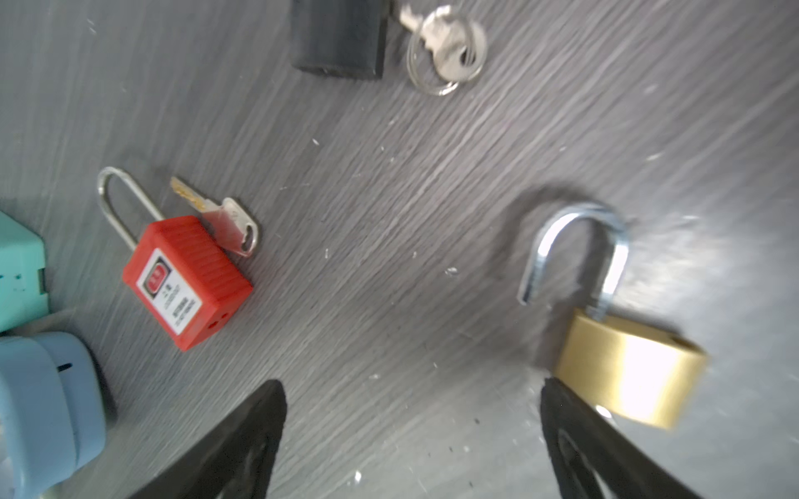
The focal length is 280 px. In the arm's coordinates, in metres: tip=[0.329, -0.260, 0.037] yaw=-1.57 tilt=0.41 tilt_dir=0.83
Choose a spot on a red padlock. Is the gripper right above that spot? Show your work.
Red padlock: at (181, 276)
Going straight down, the gripper lands at: (425, 356)
Offset right in the image ≈ -0.103 m
Offset up in the image ≈ 0.030 m
Image right, in the arm's axes = (cos(yaw), sin(yaw)) = (cos(-1.57), sin(-1.57)) = (0.001, -1.000)
Image up, in the arm's axes = (-sin(yaw), cos(yaw)) = (1.000, 0.001)
Move = offset right * image right + offset up * image up = -0.103 * (0.001, -1.000) + 0.030 * (1.000, 0.001) = (0.030, 0.103) m
Goal = tip + move = (0.329, -0.260) + (0.030, 0.103) = (0.359, -0.157) m
Length of the move = sqrt(0.030^2 + 0.103^2) = 0.107 m
Lined up (within 0.02 m)? 0.107 >= 0.02, so no
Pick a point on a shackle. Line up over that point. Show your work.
Shackle: at (581, 210)
Going straight down, the gripper lands at: (425, 356)
Offset right in the image ≈ 0.049 m
Offset up in the image ≈ 0.059 m
Image right, in the arm's axes = (cos(yaw), sin(yaw)) = (cos(-1.57), sin(-1.57)) = (0.001, -1.000)
Image up, in the arm's axes = (-sin(yaw), cos(yaw)) = (1.000, 0.001)
Move = offset right * image right + offset up * image up = 0.049 * (0.001, -1.000) + 0.059 * (1.000, 0.001) = (0.059, -0.049) m
Goal = tip + move = (0.329, -0.260) + (0.059, -0.049) = (0.388, -0.309) m
Length of the move = sqrt(0.059^2 + (-0.049)^2) = 0.077 m
Lined up before the move (within 0.02 m)? 0.077 >= 0.02, so no
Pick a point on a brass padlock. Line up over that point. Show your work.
Brass padlock: at (631, 368)
Going straight down, the gripper lands at: (425, 356)
Offset right in the image ≈ 0.067 m
Offset up in the image ≈ 0.015 m, ignoring height (the point only appears below the landing spot because of the viewpoint)
Image right, in the arm's axes = (cos(yaw), sin(yaw)) = (cos(-1.57), sin(-1.57)) = (0.001, -1.000)
Image up, in the arm's axes = (-sin(yaw), cos(yaw)) = (1.000, 0.001)
Move = offset right * image right + offset up * image up = 0.067 * (0.001, -1.000) + 0.015 * (1.000, 0.001) = (0.015, -0.067) m
Goal = tip + move = (0.329, -0.260) + (0.015, -0.067) = (0.344, -0.327) m
Length of the move = sqrt(0.015^2 + (-0.067)^2) = 0.069 m
Lined up before the move (within 0.02 m)? 0.069 >= 0.02, so no
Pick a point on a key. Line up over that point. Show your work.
Key: at (234, 226)
Going straight down, the gripper lands at: (425, 356)
Offset right in the image ≈ -0.090 m
Offset up in the image ≈ 0.048 m
Image right, in the arm's axes = (cos(yaw), sin(yaw)) = (cos(-1.57), sin(-1.57)) = (0.001, -1.000)
Image up, in the arm's axes = (-sin(yaw), cos(yaw)) = (1.000, 0.001)
Move = offset right * image right + offset up * image up = -0.090 * (0.001, -1.000) + 0.048 * (1.000, 0.001) = (0.048, 0.090) m
Goal = tip + move = (0.329, -0.260) + (0.048, 0.090) = (0.377, -0.170) m
Length of the move = sqrt(0.048^2 + 0.090^2) = 0.102 m
Lined up before the move (within 0.02 m)? 0.102 >= 0.02, so no
